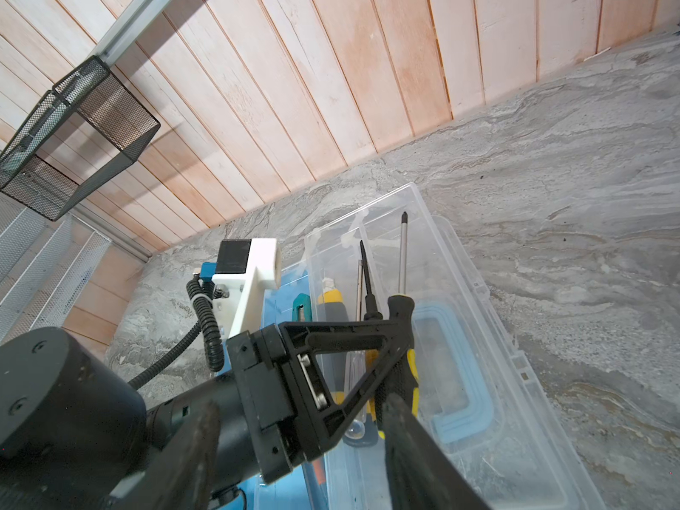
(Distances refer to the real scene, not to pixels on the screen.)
Q: How much is the distance from point [34, 88] to point [308, 213]?
A: 591 millimetres
Q: Depth of point [288, 47] from the viewer?
A: 451 millimetres
Q: For the log: distance between point [15, 120] and point [288, 47]?
A: 623 millimetres
Q: Judging from the image, how far is point [403, 110] from point [108, 361]?
A: 831 millimetres
Q: Find the depth of point [403, 110].
A: 530 millimetres
Q: How much farther from the camera is point [308, 213] than point [577, 333]?
A: 264 millimetres
